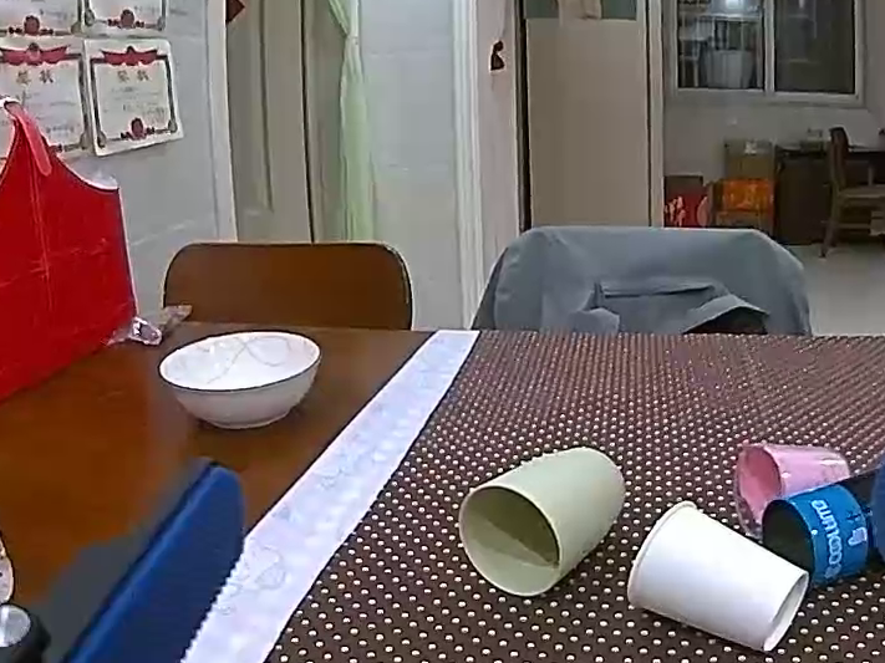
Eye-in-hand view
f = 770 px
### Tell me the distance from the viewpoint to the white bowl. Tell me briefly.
Looks like 25.7 inches.

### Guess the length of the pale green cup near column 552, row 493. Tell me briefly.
I'd guess 4.6 inches.

